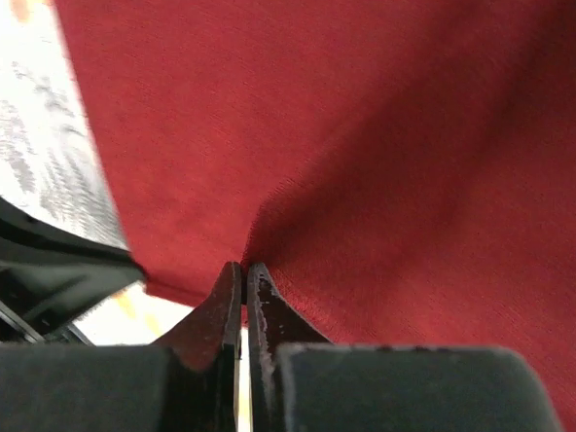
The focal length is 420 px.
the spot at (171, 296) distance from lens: 26 cm
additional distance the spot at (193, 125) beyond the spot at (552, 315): 5 cm
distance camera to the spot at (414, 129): 13 cm
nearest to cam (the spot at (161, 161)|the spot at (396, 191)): the spot at (396, 191)
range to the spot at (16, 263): 22 cm
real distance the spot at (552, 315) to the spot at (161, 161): 17 cm
